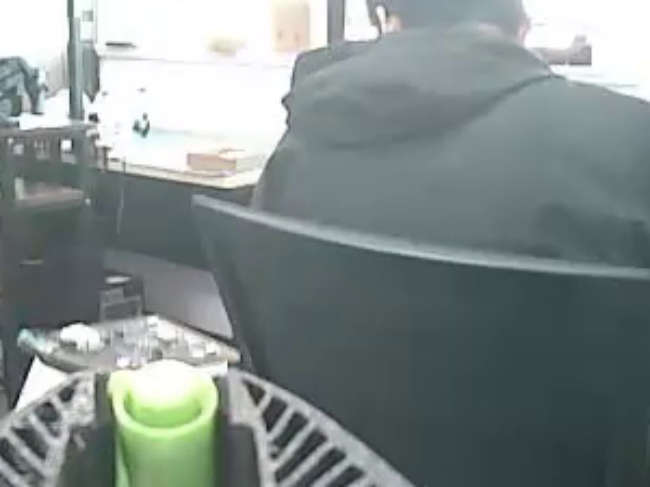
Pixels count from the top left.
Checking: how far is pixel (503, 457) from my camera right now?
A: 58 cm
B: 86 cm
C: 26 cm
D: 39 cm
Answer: B
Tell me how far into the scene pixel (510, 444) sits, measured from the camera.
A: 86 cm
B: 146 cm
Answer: A
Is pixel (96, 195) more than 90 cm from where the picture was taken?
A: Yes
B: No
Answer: A
